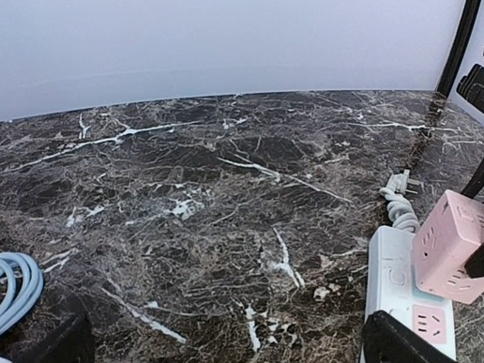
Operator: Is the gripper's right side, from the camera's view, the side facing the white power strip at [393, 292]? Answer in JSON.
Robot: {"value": "yes"}
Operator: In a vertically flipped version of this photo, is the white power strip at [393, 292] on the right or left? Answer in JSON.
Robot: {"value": "right"}
